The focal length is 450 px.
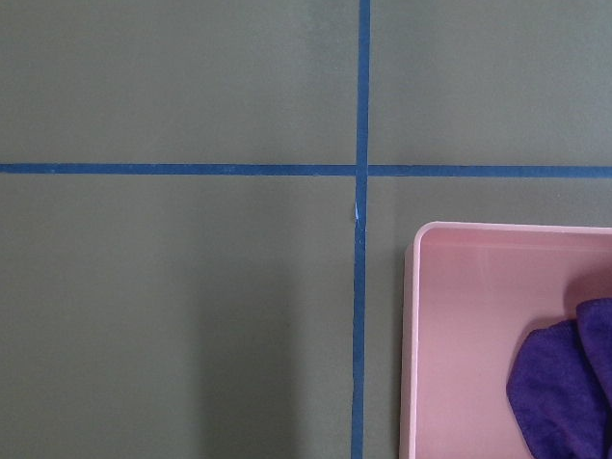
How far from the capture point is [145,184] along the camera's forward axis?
412mm

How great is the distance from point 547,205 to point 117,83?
0.41 metres

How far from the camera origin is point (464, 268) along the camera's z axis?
383mm

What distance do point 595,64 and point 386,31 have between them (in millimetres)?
183

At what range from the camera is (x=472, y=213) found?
1.274ft

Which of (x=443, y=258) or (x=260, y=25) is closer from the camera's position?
(x=443, y=258)

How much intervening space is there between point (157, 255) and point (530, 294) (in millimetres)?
329

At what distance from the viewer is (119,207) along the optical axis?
413 mm

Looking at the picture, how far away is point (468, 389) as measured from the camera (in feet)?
1.24

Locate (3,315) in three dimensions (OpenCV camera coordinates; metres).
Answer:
(-0.283, 0.081, 0.416)

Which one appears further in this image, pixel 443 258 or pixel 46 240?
pixel 46 240

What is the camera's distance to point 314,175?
401mm

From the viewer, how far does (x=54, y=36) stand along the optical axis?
0.43m

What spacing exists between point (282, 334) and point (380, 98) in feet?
0.75

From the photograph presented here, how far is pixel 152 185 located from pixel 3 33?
0.706 ft

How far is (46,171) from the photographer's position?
0.42 metres

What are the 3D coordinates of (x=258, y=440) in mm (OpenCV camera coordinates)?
(-41, 185, 392)

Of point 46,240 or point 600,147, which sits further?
point 46,240

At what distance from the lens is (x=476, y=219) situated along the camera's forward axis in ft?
1.27

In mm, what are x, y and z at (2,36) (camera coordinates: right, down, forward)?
(-295, -188, 430)

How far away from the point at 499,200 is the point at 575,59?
5.56 inches
